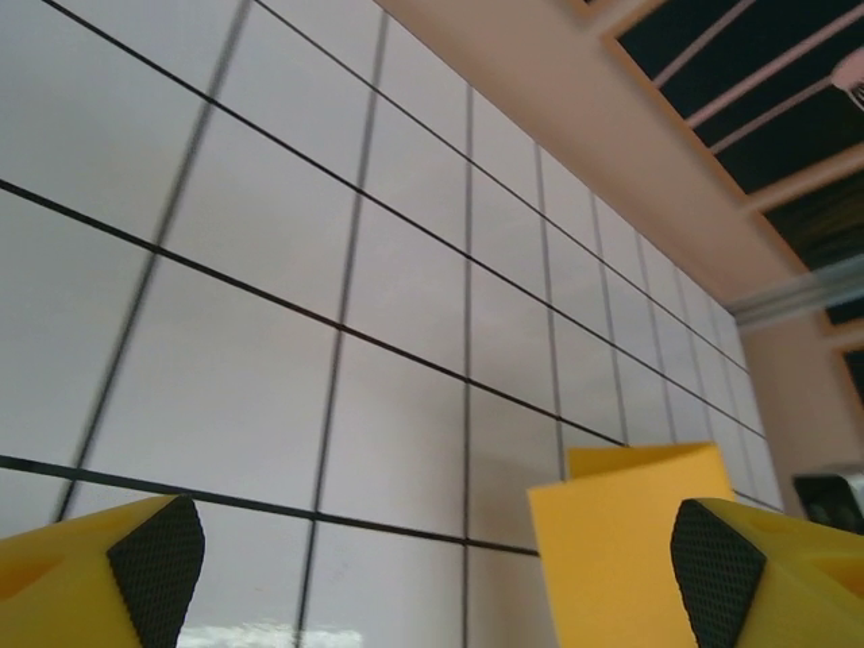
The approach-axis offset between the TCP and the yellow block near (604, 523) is 10.7 cm.
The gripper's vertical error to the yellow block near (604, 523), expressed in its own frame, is 11.3 cm down.
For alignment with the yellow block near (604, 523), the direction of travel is right.
